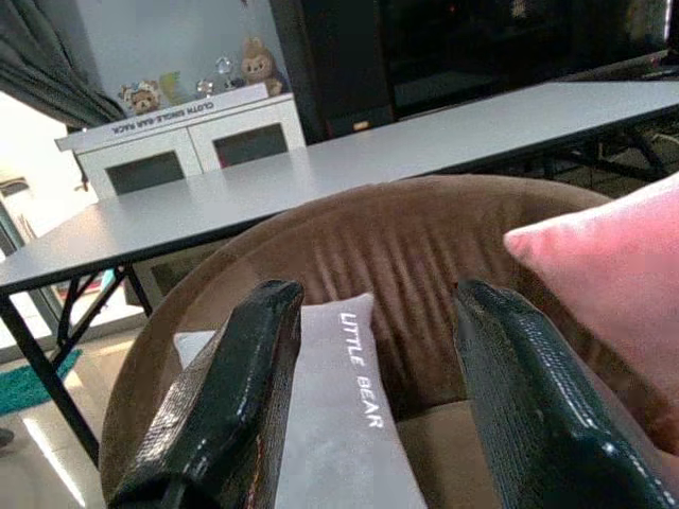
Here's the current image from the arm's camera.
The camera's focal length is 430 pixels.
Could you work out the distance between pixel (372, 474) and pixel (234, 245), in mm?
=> About 434 millimetres.
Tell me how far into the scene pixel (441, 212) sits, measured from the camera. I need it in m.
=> 0.722 metres from the camera.
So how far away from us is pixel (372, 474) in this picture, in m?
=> 0.440 metres or so.
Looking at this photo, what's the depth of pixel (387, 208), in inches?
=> Maybe 29.0 inches.
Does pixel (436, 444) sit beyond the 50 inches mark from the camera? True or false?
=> False.
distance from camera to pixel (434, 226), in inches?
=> It's roughly 28.2 inches from the lens.
